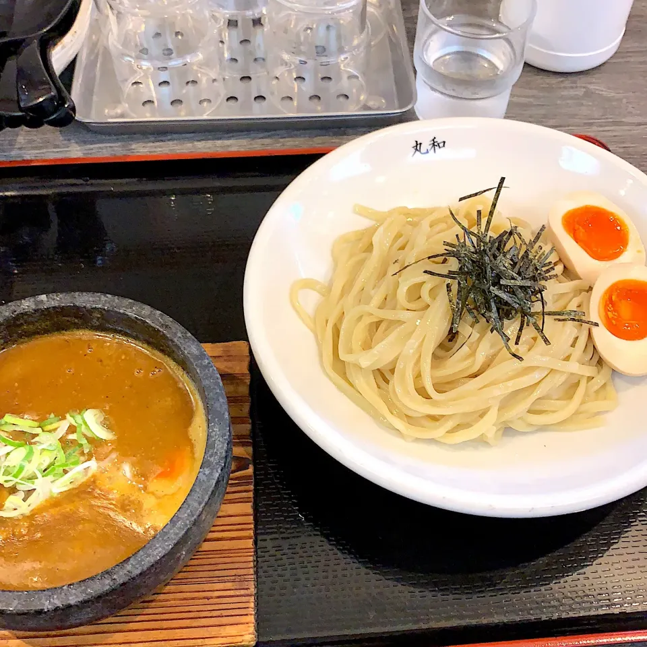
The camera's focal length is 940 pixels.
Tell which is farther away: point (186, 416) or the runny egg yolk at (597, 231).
The farther one is the runny egg yolk at (597, 231).

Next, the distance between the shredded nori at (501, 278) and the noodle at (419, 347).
roughly 5.1 cm

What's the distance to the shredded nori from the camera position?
Roughly 42.9 cm.

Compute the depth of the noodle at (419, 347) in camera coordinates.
Looks like 44.7 cm.

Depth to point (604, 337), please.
Somewhere near 44.3 cm.

